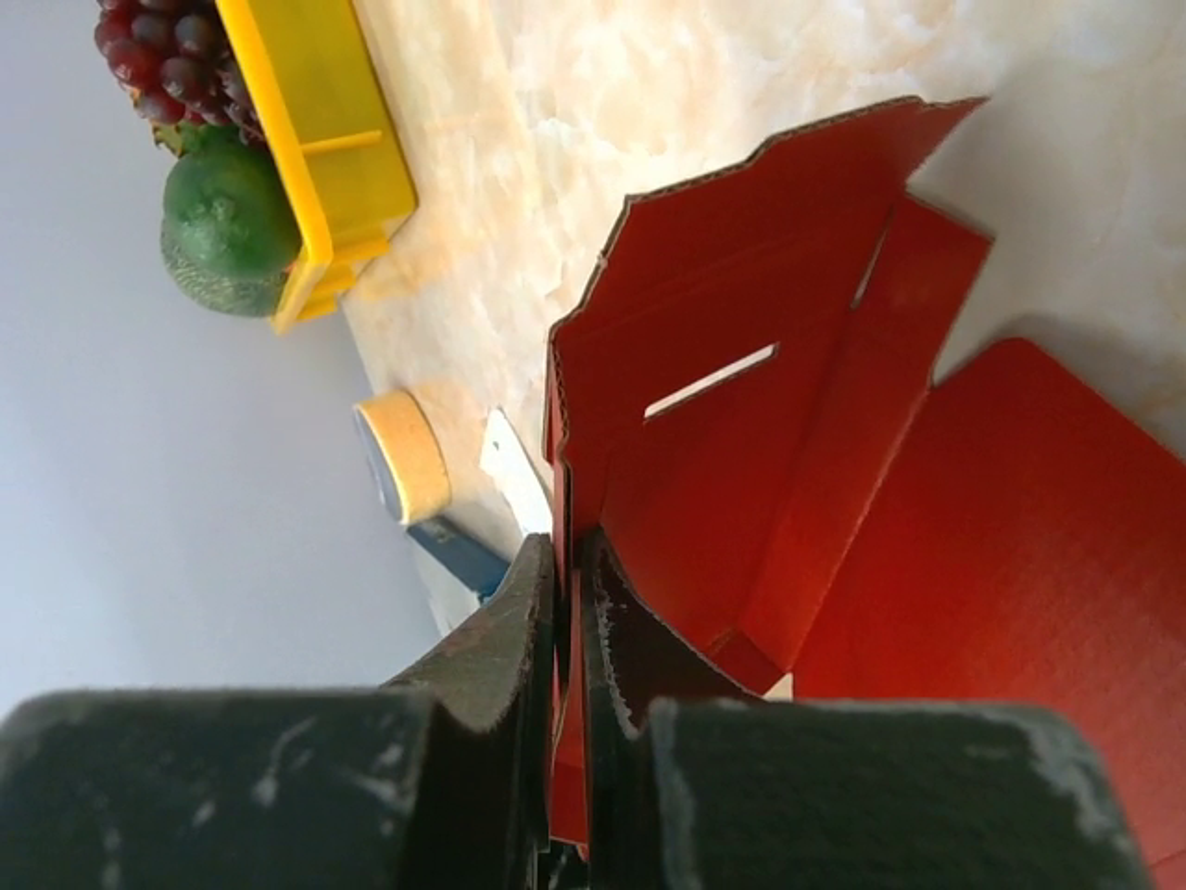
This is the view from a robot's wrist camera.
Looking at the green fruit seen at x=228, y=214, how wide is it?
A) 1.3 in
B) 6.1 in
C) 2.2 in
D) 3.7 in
C

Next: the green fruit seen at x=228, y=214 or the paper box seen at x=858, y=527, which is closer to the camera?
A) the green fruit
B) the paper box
B

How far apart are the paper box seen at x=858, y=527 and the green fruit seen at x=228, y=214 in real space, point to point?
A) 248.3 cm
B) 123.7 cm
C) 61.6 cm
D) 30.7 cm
D

